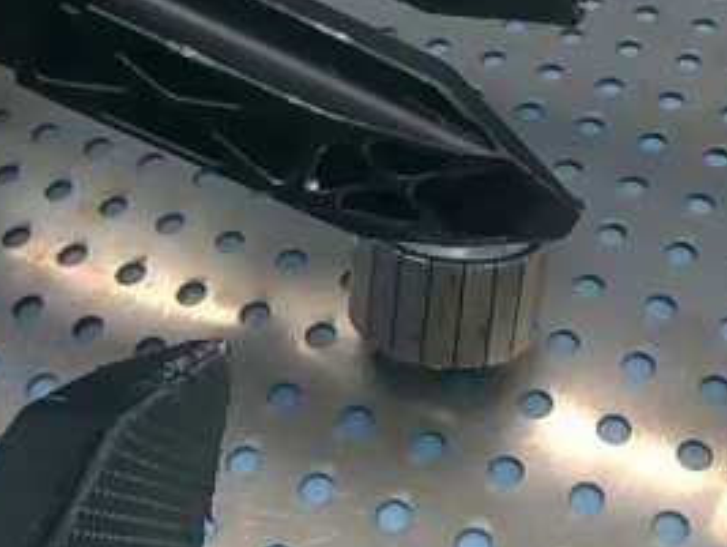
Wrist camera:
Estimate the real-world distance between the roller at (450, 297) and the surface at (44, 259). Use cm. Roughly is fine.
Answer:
Straight line: 10 cm.
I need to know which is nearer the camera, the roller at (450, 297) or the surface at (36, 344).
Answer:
It's the roller at (450, 297).
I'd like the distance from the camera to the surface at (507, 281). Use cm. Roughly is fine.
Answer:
About 19 cm.
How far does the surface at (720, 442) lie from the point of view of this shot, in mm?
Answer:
Estimated at 201 mm.
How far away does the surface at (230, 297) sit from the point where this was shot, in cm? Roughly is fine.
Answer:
I'd say 24 cm.
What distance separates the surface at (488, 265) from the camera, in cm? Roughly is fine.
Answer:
Close to 19 cm.
